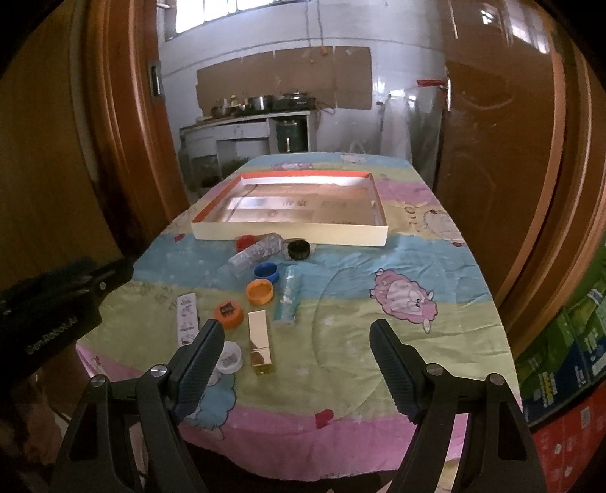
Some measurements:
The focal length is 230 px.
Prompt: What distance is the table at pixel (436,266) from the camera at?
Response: 27.7 centimetres

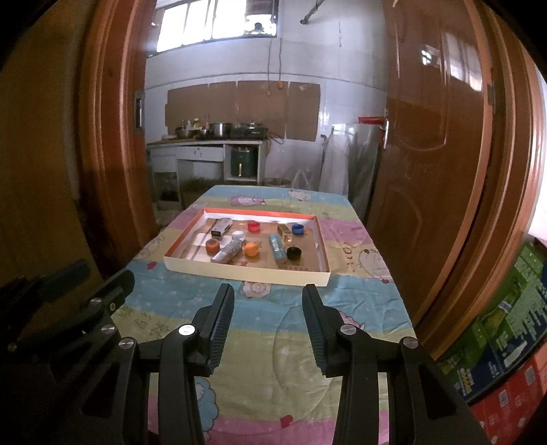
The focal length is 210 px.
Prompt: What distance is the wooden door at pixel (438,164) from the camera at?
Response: 51.6 centimetres

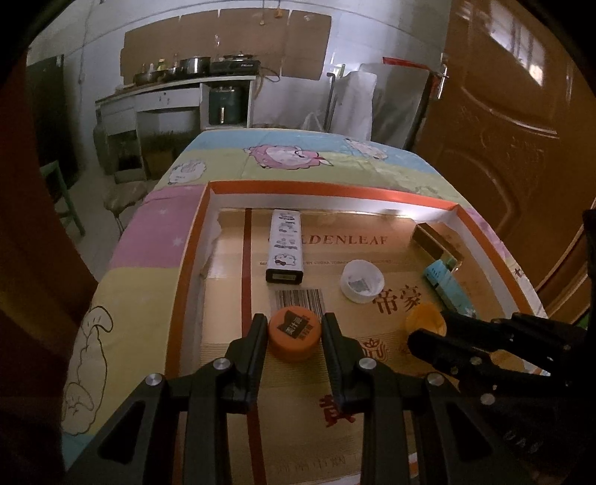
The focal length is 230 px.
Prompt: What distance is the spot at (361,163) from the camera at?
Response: 35.5 centimetres

